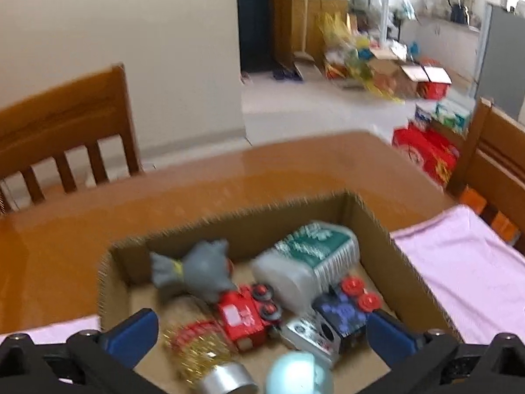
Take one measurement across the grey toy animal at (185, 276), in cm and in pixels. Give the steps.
Physical size ~ 7.1 cm
Opposite edges: (153, 282), (230, 268)
Apparent size = sqrt((230 - 153)**2 + (282 - 268)**2) = 78 px
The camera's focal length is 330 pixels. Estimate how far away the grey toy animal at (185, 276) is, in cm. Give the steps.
Depth = focal length * physical size / apparent size = 330 * 7.1 / 78 = 30.0 cm
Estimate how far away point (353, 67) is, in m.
2.955
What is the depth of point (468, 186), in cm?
50.7
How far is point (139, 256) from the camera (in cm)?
29.6
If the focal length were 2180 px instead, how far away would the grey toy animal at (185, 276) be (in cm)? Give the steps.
Depth = focal length * physical size / apparent size = 2180 * 7.1 / 78 = 198.4 cm
